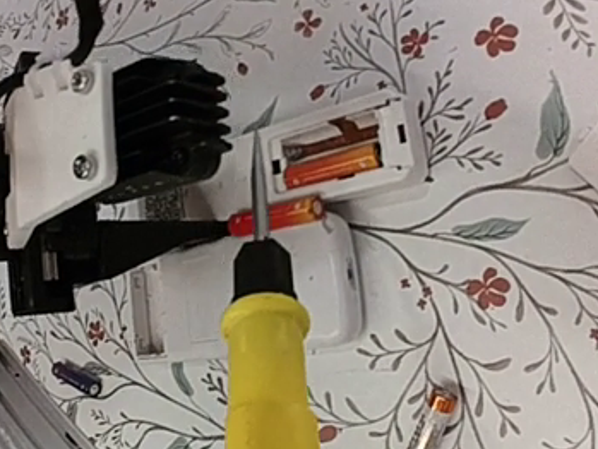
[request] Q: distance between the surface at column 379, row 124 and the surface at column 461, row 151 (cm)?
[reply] 3.3
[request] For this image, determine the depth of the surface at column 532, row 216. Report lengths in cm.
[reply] 19.8
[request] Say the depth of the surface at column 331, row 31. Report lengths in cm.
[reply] 25.6
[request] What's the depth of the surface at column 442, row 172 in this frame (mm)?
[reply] 220
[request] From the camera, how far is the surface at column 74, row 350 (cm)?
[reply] 34.6
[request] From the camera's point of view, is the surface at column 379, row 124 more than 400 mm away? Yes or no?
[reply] no
